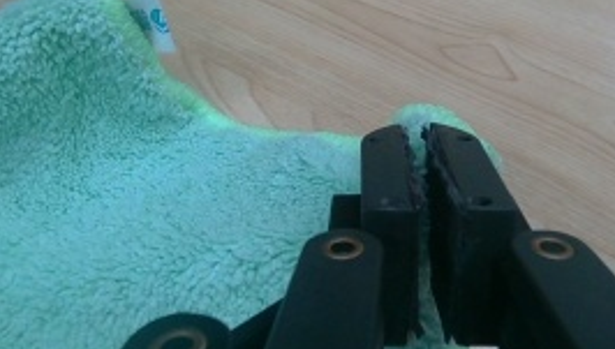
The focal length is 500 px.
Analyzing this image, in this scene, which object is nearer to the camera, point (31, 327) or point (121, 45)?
point (31, 327)

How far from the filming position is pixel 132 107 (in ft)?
0.579

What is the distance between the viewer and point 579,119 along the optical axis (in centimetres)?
16.0

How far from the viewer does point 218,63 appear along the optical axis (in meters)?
0.200

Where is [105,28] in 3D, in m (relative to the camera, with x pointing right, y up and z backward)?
(-0.062, 0.045, -0.161)

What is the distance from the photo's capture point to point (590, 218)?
0.471ft

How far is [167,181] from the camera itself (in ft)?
0.563

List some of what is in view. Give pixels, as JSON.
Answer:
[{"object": "small white tag", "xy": [151, 21]}]

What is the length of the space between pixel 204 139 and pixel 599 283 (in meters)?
0.139

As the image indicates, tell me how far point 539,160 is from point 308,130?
7.9 cm

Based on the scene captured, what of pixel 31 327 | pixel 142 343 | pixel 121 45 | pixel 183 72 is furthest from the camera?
pixel 183 72

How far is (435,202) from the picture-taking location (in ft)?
0.294

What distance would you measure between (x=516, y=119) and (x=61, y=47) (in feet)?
0.476

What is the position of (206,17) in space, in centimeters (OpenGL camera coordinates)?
(-4.2, 6.7, -21.5)

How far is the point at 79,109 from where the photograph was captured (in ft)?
0.563

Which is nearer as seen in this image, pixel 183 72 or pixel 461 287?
pixel 461 287

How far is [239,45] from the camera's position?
20.3 centimetres

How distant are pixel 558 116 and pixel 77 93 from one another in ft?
0.521
